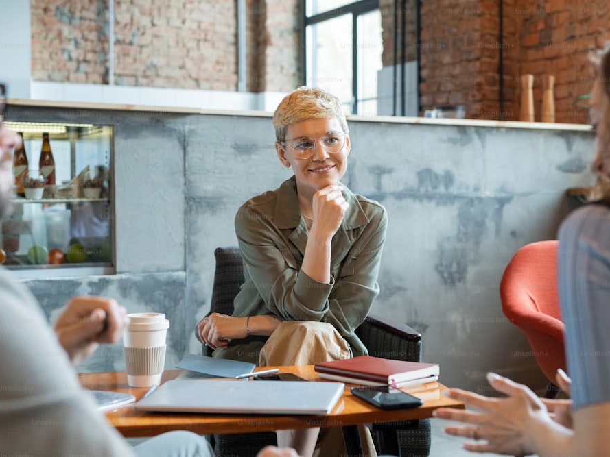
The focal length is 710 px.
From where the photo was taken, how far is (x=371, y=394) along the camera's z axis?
4.40 feet

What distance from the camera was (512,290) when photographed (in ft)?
9.20

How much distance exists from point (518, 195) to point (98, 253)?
7.12 feet

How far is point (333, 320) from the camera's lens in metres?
2.01

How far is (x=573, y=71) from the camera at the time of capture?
4.42 metres

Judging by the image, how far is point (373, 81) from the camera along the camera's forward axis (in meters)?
7.32

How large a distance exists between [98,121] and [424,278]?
1.74 m

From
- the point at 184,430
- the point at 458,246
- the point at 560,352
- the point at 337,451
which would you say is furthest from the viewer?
the point at 458,246

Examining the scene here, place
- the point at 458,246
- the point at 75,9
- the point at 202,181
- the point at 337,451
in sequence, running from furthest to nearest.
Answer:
1. the point at 75,9
2. the point at 458,246
3. the point at 202,181
4. the point at 337,451

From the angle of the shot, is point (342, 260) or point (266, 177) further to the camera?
point (266, 177)

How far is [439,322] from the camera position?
11.8ft

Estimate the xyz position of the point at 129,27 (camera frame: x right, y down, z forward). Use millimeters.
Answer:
(-1800, -2060, 7190)

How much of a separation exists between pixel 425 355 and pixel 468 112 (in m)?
2.05

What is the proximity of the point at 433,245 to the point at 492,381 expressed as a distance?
2.44 meters

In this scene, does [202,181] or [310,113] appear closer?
[310,113]

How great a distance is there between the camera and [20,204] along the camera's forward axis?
9.05ft

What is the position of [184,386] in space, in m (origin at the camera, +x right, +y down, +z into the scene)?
(-0.24, 0.31, 1.37)

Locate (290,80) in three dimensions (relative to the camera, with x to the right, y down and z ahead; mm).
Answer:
(-164, -1681, 7998)

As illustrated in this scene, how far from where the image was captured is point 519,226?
376 cm

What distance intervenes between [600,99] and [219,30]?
7159mm

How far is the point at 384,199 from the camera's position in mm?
3417

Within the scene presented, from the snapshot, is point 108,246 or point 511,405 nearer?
point 511,405

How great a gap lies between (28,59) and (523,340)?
16.6 feet
